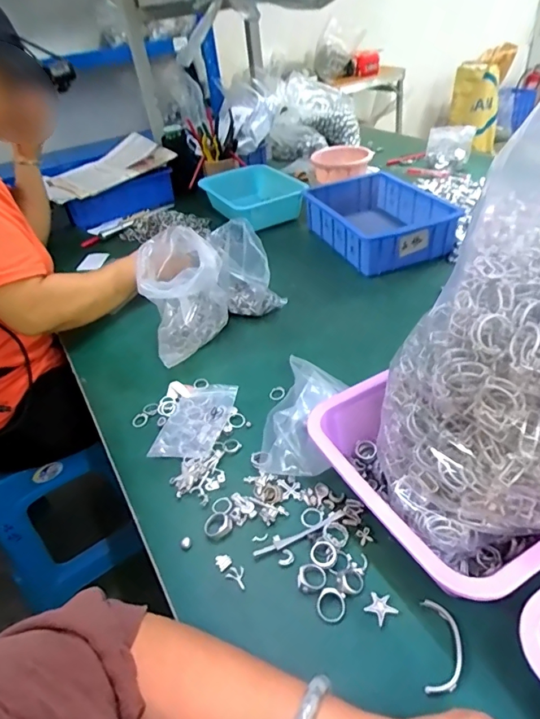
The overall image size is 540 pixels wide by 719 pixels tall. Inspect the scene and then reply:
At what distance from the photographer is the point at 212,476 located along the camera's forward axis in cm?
49.7

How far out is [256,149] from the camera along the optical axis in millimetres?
1291

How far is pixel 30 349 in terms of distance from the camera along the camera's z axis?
2.536 ft

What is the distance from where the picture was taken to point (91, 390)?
0.627 m

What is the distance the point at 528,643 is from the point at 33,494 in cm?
88.1

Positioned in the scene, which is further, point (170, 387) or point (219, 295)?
point (219, 295)

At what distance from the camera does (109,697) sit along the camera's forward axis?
0.257 meters

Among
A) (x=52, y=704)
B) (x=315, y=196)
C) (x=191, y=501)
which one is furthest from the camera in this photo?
(x=315, y=196)

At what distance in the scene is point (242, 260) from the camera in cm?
71.0

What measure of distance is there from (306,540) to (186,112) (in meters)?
2.692

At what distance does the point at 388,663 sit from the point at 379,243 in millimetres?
613

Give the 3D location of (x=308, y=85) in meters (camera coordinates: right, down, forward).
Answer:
(0.122, -0.880, 1.426)

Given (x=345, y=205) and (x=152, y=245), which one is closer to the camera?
(x=152, y=245)

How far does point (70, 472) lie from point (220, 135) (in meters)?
0.888

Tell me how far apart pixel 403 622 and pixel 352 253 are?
0.625 meters

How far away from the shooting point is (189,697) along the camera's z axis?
286 mm

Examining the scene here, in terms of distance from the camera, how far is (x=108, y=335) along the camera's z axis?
761 millimetres

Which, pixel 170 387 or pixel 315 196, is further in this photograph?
pixel 315 196

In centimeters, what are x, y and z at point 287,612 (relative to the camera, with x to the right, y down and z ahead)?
(1.5, 21.7, 38.1)

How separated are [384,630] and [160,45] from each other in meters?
2.613

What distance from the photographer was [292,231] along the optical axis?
101.5 cm

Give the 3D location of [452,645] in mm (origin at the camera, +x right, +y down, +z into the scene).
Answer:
(142, 222, 345)

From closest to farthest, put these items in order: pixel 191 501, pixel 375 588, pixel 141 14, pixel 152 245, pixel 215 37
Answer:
pixel 375 588, pixel 191 501, pixel 152 245, pixel 141 14, pixel 215 37
